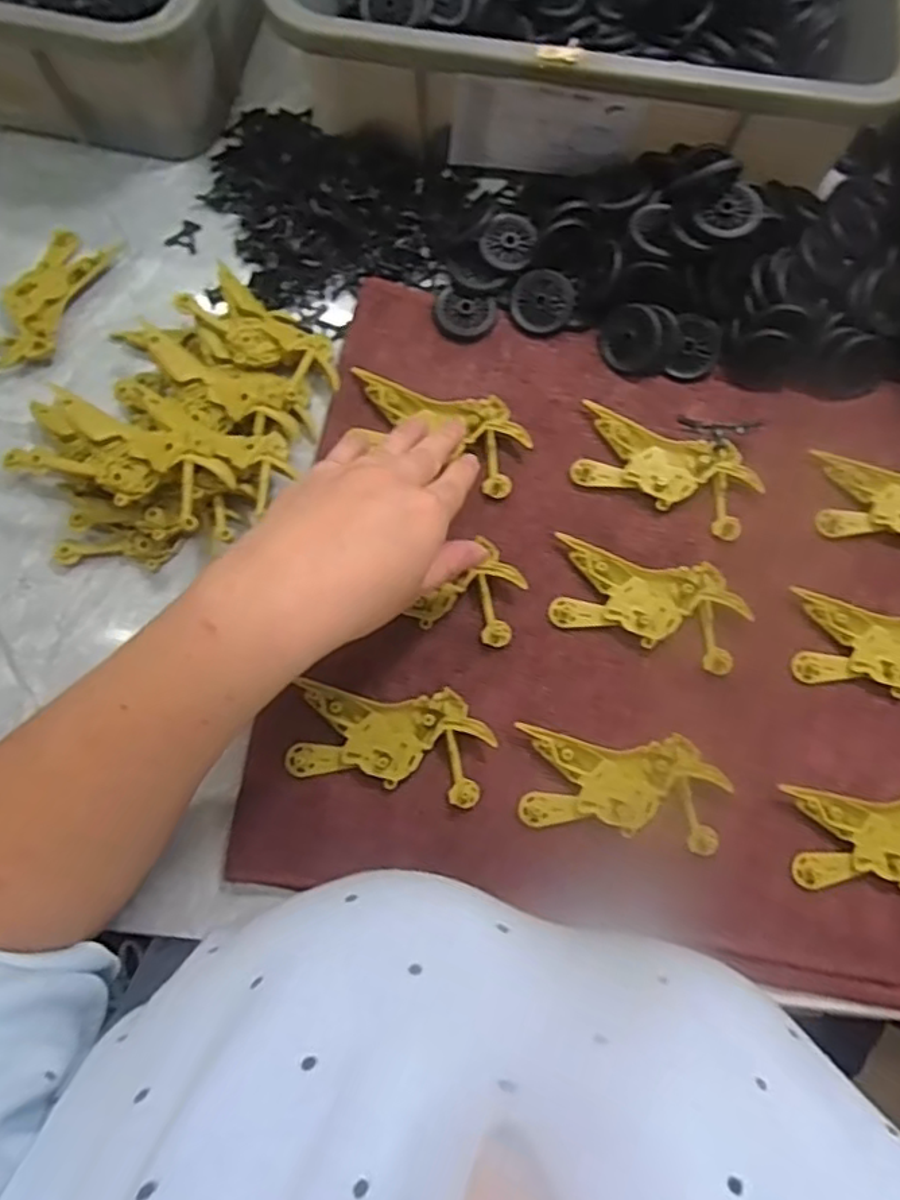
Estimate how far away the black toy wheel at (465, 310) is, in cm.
44.9
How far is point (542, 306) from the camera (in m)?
0.443
